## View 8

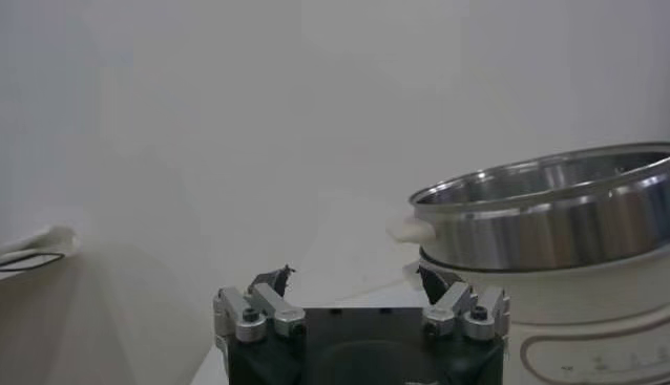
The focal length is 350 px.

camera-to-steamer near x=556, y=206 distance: 29.8 cm.
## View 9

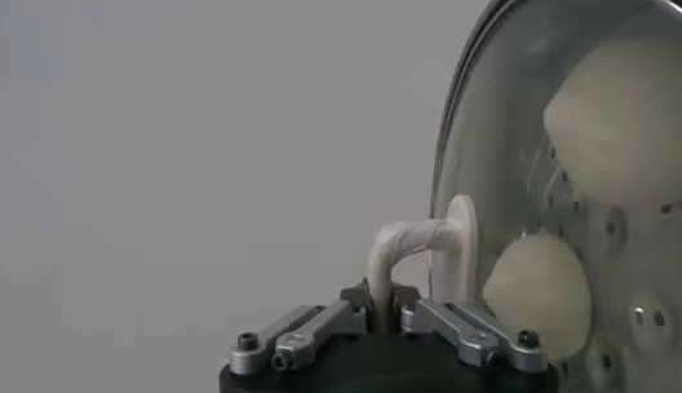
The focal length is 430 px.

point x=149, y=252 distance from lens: 48.5 cm.
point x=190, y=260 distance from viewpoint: 48.7 cm.
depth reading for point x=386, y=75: 50.4 cm.
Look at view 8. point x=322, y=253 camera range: 73.1 cm.
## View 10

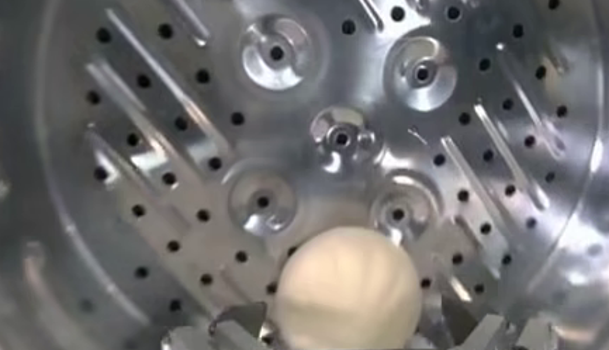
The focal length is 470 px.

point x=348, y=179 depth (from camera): 23.1 cm.
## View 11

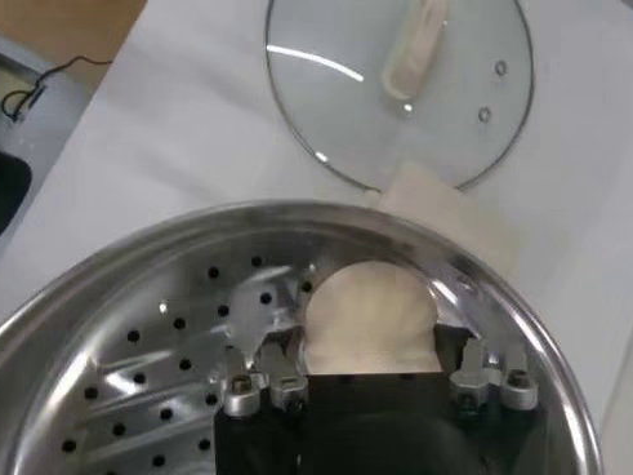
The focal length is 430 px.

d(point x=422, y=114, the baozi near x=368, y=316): 26.5 cm.
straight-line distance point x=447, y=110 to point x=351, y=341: 29.4 cm.
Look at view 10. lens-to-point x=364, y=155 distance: 23.0 cm.
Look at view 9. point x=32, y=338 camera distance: 47.4 cm.
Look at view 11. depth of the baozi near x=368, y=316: 23.4 cm.
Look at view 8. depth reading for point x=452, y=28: 71.8 cm.
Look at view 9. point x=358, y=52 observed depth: 50.3 cm.
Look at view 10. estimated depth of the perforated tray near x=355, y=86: 22.2 cm.
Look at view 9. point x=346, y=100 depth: 50.1 cm.
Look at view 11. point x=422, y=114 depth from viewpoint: 42.4 cm.
